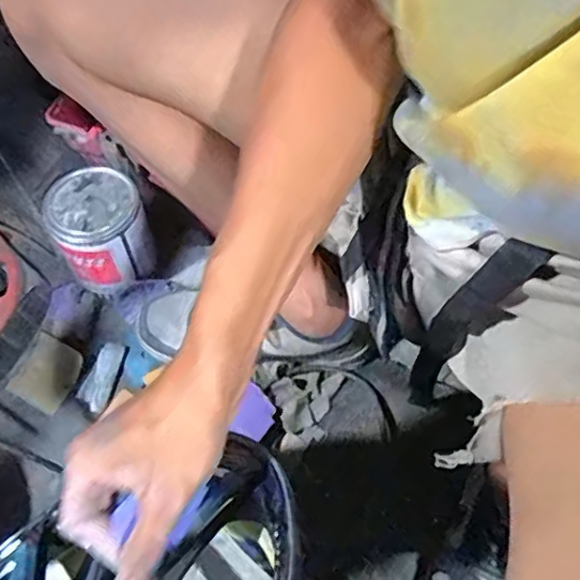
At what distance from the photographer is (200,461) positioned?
0.327 metres

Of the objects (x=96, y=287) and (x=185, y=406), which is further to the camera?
(x=96, y=287)

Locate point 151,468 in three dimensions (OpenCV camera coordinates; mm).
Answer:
(-73, 94, 322)

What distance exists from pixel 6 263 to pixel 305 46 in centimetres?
48.3

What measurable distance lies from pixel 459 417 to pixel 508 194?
435 millimetres

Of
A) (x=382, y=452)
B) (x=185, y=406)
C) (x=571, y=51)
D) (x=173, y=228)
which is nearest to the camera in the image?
(x=571, y=51)

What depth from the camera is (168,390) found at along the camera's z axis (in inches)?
13.04

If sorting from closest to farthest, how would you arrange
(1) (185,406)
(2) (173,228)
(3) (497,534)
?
1. (1) (185,406)
2. (3) (497,534)
3. (2) (173,228)

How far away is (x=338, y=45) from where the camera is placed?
343 millimetres

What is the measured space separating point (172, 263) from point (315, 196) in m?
0.443

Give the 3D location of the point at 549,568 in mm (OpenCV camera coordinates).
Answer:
(118, 127, 277)

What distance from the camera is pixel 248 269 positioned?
34.4 cm

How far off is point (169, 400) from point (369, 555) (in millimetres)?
375

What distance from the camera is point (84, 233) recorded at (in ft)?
2.119

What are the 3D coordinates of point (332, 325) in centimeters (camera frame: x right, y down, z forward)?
(4.4, 3.8, 64.0)

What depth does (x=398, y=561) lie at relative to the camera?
60.6 centimetres

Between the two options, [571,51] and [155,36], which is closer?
[571,51]

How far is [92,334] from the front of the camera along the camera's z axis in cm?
71.9

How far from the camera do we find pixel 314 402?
674mm

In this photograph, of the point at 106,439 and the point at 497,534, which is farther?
the point at 497,534

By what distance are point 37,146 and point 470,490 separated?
2.001 feet

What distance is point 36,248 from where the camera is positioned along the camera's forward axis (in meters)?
0.762

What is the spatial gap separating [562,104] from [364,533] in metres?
0.500
